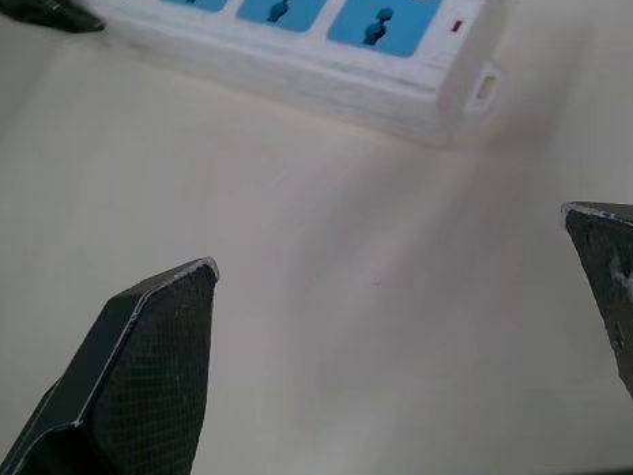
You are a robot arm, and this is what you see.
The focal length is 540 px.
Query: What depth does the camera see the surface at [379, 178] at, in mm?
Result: Roughly 191 mm.
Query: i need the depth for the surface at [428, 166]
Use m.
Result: I'd estimate 0.189 m.
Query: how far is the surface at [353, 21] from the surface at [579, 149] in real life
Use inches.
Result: About 3.5 in apart.
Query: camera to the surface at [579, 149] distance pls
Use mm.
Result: The surface at [579, 149] sits about 177 mm away.
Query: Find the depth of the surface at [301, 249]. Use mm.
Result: 189 mm or so.
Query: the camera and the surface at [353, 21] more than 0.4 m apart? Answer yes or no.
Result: No
